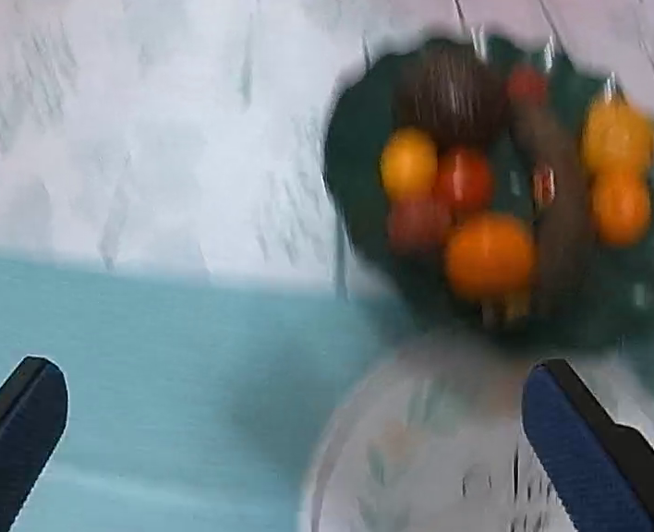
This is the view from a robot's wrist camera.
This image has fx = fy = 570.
Q1. how far away is the point at x=592, y=56 from the camera in this shot
A1. Approximately 409 mm.

Q2. What's the depth of the point at x=66, y=253 in this frame?
A2. The depth is 289 mm.

Q3. Which is nearer in depth, the point at x=260, y=418 or the point at x=572, y=107?
A3. The point at x=260, y=418 is closer to the camera.

